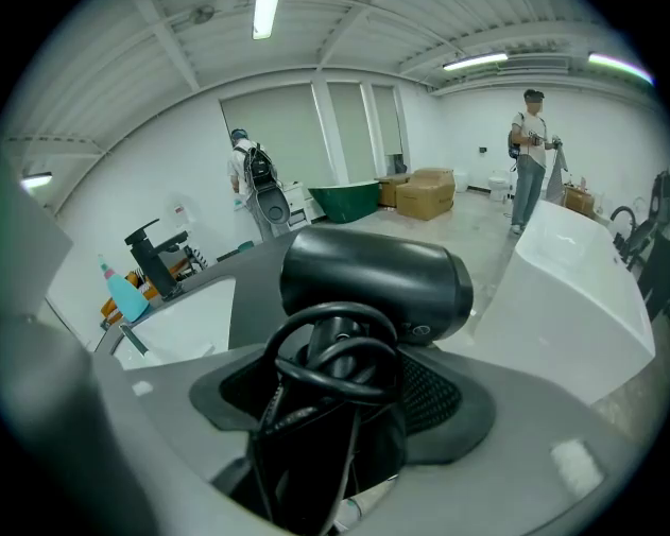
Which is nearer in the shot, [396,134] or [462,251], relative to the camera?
[462,251]

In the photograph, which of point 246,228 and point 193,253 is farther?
point 246,228

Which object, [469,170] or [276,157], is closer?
[276,157]

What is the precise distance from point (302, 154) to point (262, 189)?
1465 mm

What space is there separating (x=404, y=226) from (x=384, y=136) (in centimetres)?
237.0

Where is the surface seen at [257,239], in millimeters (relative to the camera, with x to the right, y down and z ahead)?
(-1358, -500, 2616)

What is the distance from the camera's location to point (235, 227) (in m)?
2.363

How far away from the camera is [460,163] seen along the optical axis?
10.234 feet

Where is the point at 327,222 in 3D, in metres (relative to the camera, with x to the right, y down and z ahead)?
(-0.138, -0.844, 2.878)

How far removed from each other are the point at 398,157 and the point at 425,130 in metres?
1.102

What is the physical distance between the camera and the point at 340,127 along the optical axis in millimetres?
2436

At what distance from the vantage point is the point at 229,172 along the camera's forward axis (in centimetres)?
146.9

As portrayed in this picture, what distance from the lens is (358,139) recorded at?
2680 mm

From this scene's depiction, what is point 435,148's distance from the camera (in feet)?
10.540

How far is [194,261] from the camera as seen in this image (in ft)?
5.556

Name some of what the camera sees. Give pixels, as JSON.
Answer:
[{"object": "hair dryer", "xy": [377, 280]}]

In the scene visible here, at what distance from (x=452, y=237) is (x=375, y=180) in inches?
70.30

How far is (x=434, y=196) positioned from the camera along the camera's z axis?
6.524 feet
